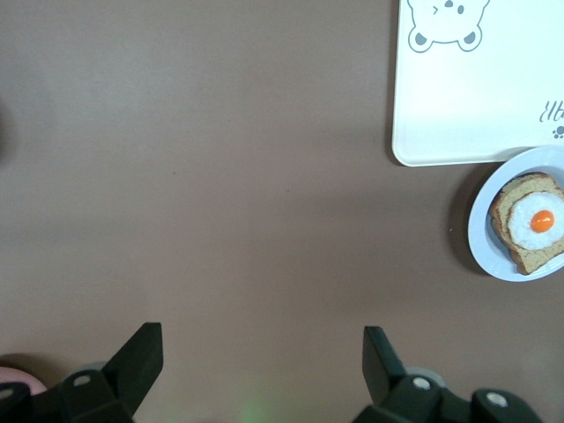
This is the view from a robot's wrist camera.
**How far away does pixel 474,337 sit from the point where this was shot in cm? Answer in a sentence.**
It's 62.4 cm away.

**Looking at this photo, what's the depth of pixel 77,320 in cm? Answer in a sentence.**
The depth is 53.2 cm.

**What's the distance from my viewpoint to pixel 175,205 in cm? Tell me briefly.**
Looks like 49.3 cm.

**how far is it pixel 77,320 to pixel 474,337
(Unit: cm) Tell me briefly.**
Somewhere around 68.3 cm.

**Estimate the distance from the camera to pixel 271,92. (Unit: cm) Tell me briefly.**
About 46.0 cm from the camera.

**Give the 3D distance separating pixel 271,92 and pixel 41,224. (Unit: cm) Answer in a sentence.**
The distance is about 37.4 cm.

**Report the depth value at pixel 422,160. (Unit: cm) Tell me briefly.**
Estimated at 50.8 cm.

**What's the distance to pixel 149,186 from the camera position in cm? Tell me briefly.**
48.1 cm or so.

